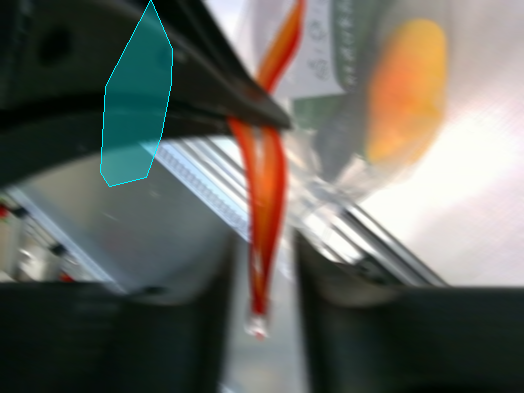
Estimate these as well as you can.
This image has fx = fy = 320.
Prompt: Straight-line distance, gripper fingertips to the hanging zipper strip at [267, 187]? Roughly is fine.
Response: 0.02 metres

